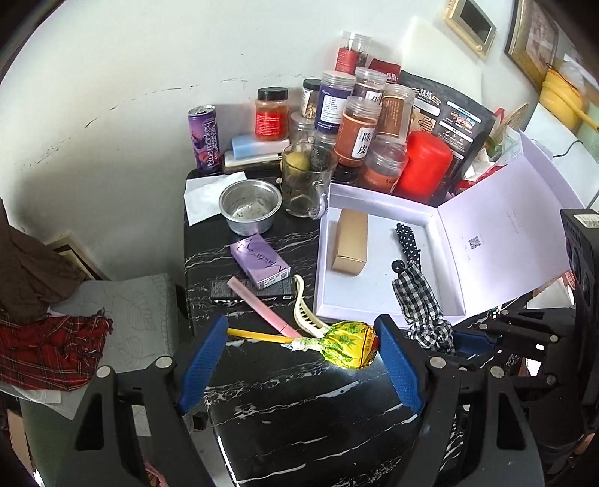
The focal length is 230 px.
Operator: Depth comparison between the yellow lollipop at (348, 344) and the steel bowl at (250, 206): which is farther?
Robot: The steel bowl, I'd say.
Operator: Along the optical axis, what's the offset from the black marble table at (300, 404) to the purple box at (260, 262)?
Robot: Around 72 millimetres deeper.
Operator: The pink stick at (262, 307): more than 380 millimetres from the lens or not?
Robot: No
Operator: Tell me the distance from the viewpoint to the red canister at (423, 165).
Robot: Close to 367 millimetres.
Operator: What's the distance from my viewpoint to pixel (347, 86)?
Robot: The camera is 300 millimetres from pixel (347, 86).
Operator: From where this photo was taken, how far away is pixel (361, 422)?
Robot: 225 millimetres, roughly.
